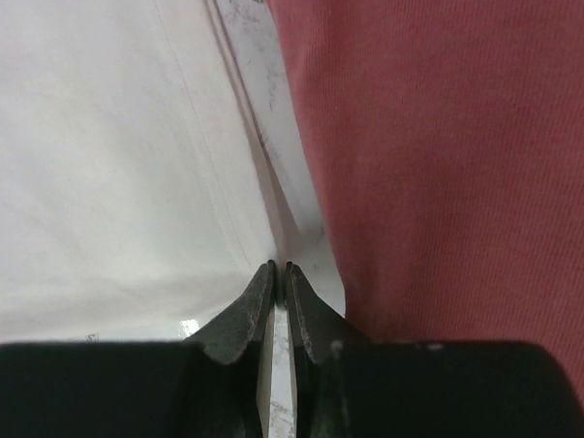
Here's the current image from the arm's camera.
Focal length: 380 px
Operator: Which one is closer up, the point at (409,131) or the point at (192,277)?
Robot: The point at (409,131)
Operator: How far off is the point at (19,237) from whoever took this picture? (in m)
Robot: Roughly 0.198 m
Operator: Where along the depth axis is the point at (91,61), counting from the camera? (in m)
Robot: Roughly 0.163 m
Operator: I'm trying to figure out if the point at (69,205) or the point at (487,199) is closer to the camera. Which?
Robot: The point at (487,199)
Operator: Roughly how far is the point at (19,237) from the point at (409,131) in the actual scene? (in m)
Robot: Roughly 0.208 m
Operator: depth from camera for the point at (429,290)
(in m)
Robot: Roughly 0.092 m
